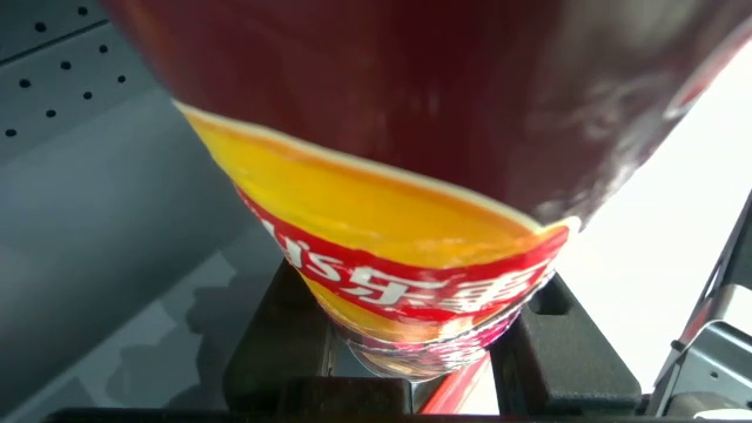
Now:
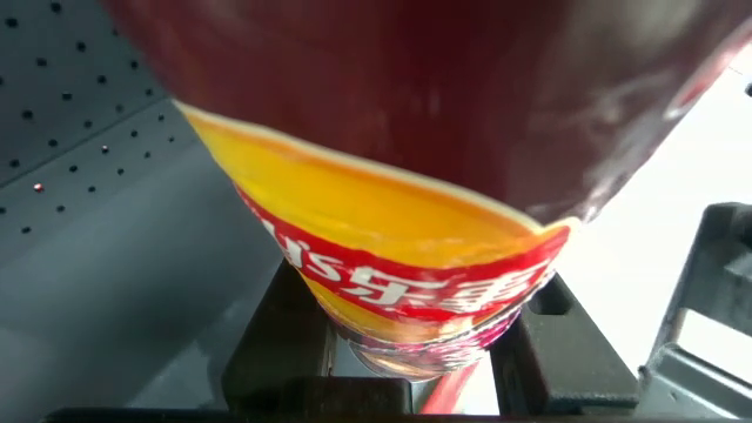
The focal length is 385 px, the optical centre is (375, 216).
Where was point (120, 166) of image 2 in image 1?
[87, 88]
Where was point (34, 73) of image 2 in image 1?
out of view
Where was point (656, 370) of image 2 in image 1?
[695, 347]
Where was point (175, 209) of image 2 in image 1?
[154, 144]
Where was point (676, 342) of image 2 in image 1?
[718, 316]
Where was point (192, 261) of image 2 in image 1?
[171, 201]
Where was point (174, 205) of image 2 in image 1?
[153, 138]
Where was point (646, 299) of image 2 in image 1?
[680, 271]
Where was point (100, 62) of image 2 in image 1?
out of view
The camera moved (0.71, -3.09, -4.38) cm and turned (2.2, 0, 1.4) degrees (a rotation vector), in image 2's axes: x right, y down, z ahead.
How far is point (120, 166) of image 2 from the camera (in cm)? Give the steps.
Same point in image 1: (87, 88)
Lens distortion: small
With the camera's turn undone = (87, 88) rotated by (-2.2, 0, -1.4) degrees = (87, 111)
Shift in y = 111 - 166 = -55 px
Pixels from centre = 111 - 216 = -105 px
Depth = (focal length · move down - pixels from centre · move ahead) / shift = (385 · (-3.09) - (-105) · (-4.38)) / (-55) = (-1189.65 - 459.9) / (-55) = -1649.55 / (-55) = 30.0 cm
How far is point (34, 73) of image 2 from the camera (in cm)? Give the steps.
Same point in image 1: out of view, so can't triangulate
Estimated depth ≈ 22.8 cm
